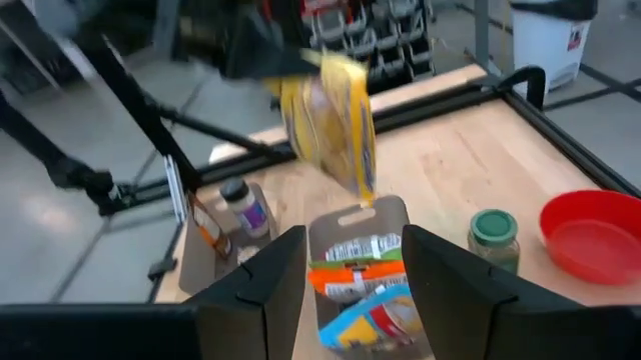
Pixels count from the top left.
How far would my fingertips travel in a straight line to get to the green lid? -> ~0.288 m.
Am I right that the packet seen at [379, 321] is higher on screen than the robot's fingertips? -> No.
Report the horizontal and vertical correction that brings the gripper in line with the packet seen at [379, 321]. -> Right by 0.044 m, down by 0.179 m.
